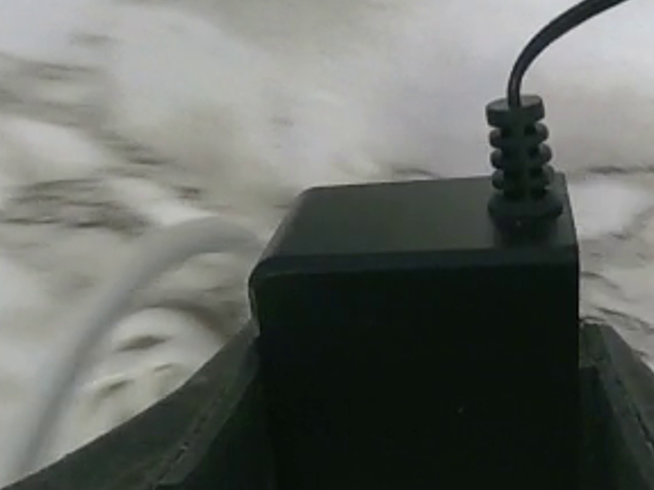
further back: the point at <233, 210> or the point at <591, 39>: the point at <233, 210>
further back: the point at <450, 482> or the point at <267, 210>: the point at <267, 210>
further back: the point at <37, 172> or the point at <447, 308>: the point at <37, 172>
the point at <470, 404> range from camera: 11.9 cm
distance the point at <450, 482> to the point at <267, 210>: 9.5 cm
